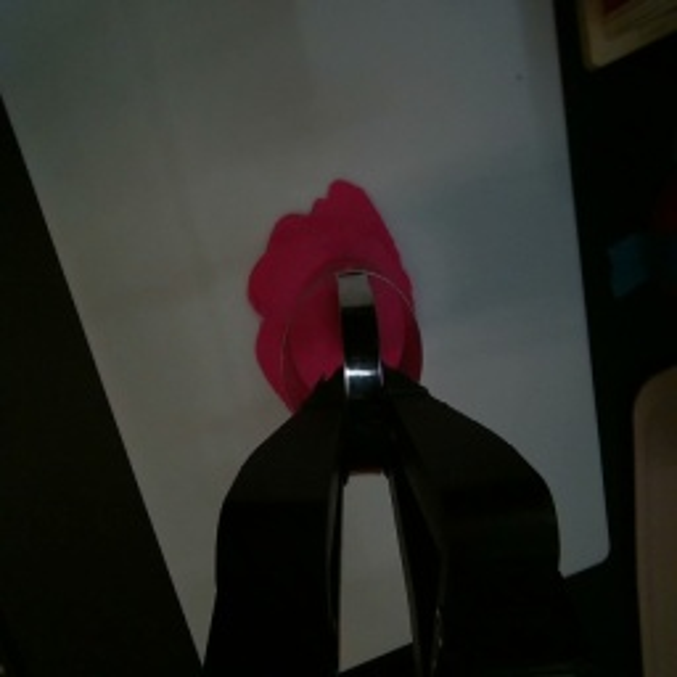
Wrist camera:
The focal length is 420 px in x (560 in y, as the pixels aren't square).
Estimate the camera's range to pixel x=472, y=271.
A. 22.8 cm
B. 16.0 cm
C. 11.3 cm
A.
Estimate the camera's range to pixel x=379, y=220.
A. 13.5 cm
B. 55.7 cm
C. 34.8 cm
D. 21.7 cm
D.
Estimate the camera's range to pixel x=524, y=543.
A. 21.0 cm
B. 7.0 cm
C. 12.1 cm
B.
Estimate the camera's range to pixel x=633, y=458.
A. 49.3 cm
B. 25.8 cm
B.
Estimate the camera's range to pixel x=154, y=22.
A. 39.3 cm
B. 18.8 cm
B.
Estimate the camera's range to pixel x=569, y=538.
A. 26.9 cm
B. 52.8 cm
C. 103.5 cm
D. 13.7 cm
A.
